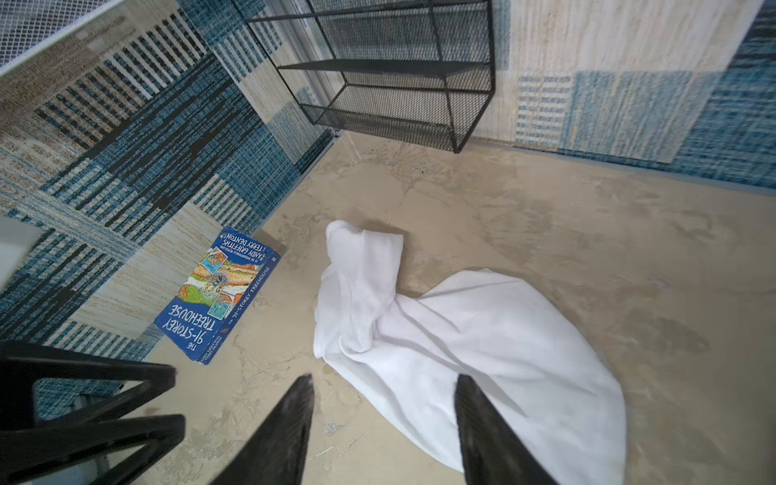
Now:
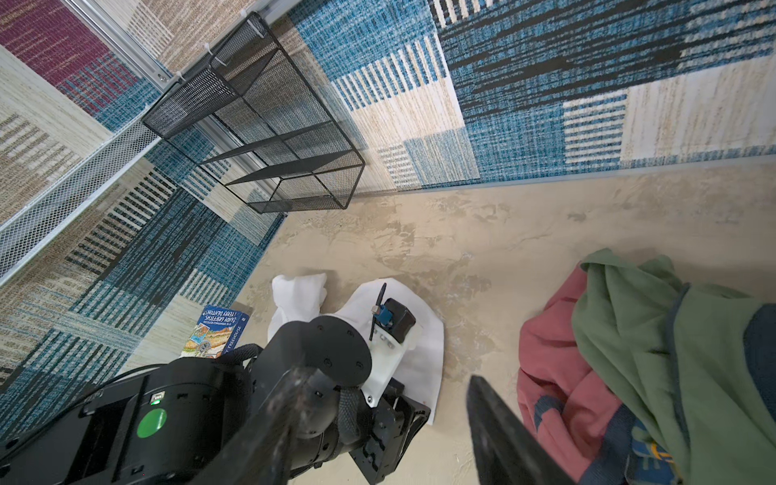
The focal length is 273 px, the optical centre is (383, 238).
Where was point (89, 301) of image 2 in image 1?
[70, 183]
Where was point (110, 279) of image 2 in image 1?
[101, 160]
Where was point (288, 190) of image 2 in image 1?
[346, 102]
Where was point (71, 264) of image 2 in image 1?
[45, 123]
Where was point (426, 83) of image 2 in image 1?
out of view
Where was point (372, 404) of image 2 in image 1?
out of view
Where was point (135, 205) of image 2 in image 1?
[145, 59]
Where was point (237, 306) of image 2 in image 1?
[266, 237]
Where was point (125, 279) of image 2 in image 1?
[123, 165]
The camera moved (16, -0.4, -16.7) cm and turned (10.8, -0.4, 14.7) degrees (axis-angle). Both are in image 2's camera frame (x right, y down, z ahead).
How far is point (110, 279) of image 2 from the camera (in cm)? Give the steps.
In image 1: (101, 160)
Lens distortion: small
Corrected for the turn = (101, 160) rotated by (-10.8, 0.4, -14.7) degrees = (104, 285)
Shift in x = 104 − 110 = -6 px, too small to triangulate
Estimated depth ≈ 59.3 cm
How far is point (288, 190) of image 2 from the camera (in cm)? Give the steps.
In image 1: (346, 102)
Lens distortion: small, but non-square pixels can throw off triangulation
Estimated depth ≈ 79.9 cm
